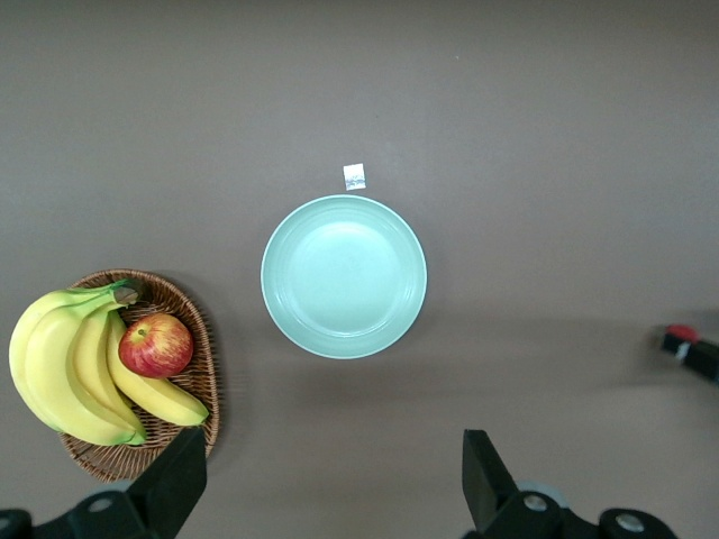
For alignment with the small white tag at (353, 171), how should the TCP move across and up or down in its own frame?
0.1 inches left; 6.1 inches up
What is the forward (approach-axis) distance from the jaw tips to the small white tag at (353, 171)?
15.2 inches
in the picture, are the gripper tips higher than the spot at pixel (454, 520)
yes
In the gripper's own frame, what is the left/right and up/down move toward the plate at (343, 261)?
0.6 inches left; 1.8 inches up
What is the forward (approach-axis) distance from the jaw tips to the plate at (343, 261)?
15.0 inches
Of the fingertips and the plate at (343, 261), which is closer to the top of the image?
the plate at (343, 261)
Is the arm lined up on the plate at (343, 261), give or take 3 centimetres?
no
